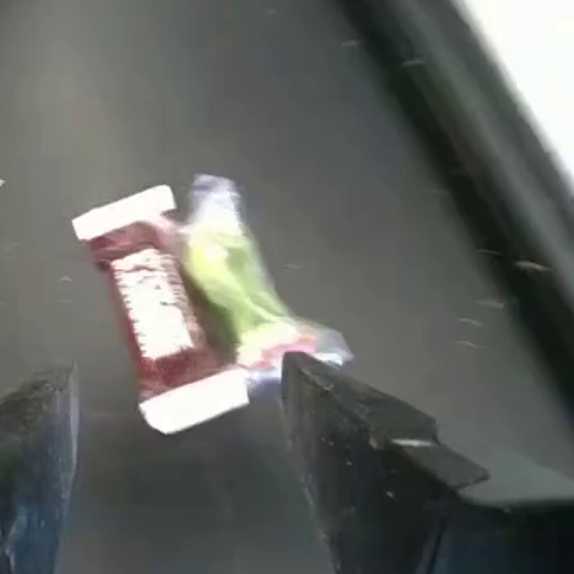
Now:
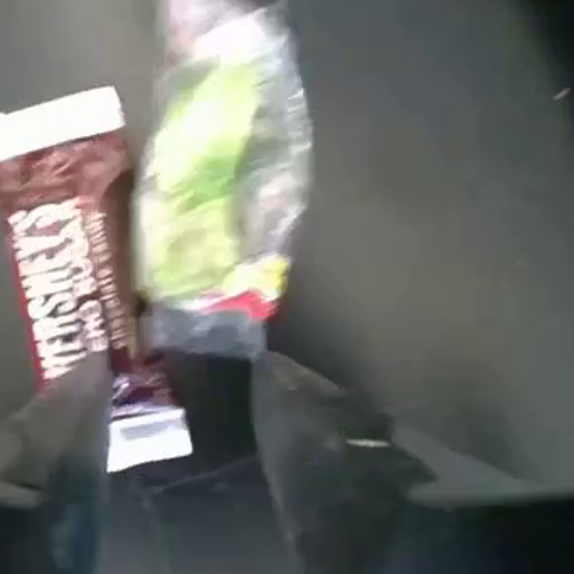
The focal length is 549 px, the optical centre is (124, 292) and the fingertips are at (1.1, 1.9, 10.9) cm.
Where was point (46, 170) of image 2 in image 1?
[132, 235]
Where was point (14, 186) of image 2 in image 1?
[113, 246]
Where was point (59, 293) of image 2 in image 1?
[149, 304]
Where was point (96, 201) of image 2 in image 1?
[164, 248]
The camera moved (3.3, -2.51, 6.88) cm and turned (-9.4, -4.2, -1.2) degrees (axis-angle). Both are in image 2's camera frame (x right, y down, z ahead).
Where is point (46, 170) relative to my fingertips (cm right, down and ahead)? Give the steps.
In image 1: (132, 235)
Lens distortion: small
Without the rotation = (132, 235) rotated by (9.4, 4.2, 1.2) degrees = (176, 142)
Shift in x = 176 − 46 = 130 px
Pixels from centre = 176 − 124 = 52 px
Depth = (focal length × move right − pixels from centre × move ahead) / shift = (549 × 3.3 − 52 × 6.88) / 130 = (1811.7 − 357.76) / 130 = 1453.94 / 130 = 11.2 cm
Right of the camera = (x − centre x) × depth / focal length = (46 − 124) × 11.2 / 549 = -1.6 cm
Down from the camera = (y − centre y) × depth / focal length = (170 − 292) × 11.2 / 549 = -2.5 cm
Offset = (right, down, depth) − fingertips = (-1.6, -2.5, 11.2) − (1.1, 1.9, 10.9) = (-2.7, -4.4, 0.3) cm
If I closed now, would that point be between the fingertips? no
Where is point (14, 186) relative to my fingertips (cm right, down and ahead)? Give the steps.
In image 1: (113, 246)
Lens distortion: small
Without the rotation = (113, 246) rotated by (9.4, 4.2, 1.2) degrees = (156, 153)
Shift in x = 156 − 14 = 142 px
Pixels from centre = 156 − 124 = 32 px
Depth = (focal length × move right − pixels from centre × move ahead) / shift = (549 × 3.3 − 32 × 6.88) / 142 = (1811.7 − 220.16) / 142 = 1591.54 / 142 = 11.2 cm
Right of the camera = (x − centre x) × depth / focal length = (14 − 124) × 11.2 / 549 = -2.2 cm
Down from the camera = (y − centre y) × depth / focal length = (186 − 292) × 11.2 / 549 = -2.2 cm
Offset = (right, down, depth) − fingertips = (-2.2, -2.2, 11.2) − (1.1, 1.9, 10.9) = (-3.3, -4.1, 0.3) cm
If I closed now, would that point be between the fingertips? no
